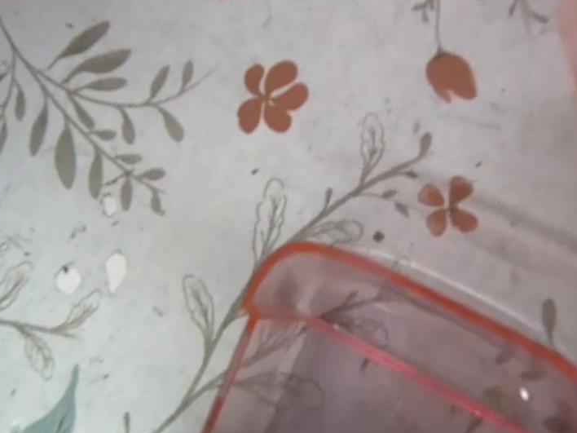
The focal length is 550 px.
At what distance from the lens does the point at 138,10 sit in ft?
0.46

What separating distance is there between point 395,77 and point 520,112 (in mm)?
27

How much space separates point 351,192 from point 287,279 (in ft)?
0.07

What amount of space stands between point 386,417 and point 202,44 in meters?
0.09

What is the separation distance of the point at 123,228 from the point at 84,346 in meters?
0.03

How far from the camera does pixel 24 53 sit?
144 millimetres

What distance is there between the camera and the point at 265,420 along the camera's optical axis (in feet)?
0.36

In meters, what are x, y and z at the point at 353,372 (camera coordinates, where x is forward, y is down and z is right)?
(0.108, 0.029, 0.013)

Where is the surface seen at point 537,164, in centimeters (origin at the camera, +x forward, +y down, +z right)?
(11.0, -1.0, 5.1)

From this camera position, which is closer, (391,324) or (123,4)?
(391,324)

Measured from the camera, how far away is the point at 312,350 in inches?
4.38

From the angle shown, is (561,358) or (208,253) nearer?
(561,358)

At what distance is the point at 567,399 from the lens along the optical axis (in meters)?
0.10

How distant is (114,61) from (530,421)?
0.12 m

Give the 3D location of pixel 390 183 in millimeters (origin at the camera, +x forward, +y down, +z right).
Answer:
(116, -6, 22)

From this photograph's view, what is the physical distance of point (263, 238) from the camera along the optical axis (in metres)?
0.12

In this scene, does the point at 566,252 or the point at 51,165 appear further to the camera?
the point at 51,165

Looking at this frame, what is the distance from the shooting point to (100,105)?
0.14 meters

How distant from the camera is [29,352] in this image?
12.5 cm

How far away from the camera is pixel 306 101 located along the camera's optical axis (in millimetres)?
125

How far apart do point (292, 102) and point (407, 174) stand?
1.19 inches
